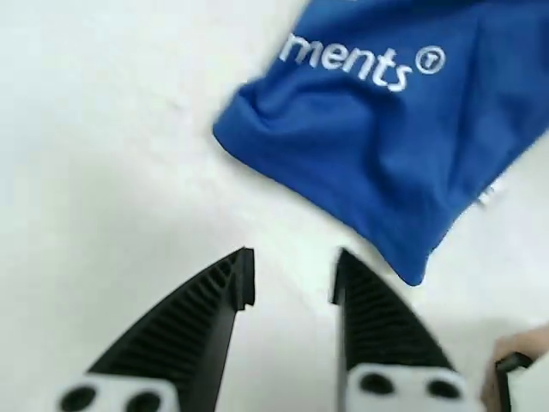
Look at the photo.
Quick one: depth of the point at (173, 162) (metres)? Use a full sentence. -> The distance between the lens and the point at (173, 162) is 0.251m.
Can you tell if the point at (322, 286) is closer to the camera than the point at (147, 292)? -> yes
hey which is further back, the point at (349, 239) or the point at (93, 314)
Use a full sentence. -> Of the point at (349, 239) and the point at (93, 314), the more remote from the camera is the point at (93, 314).
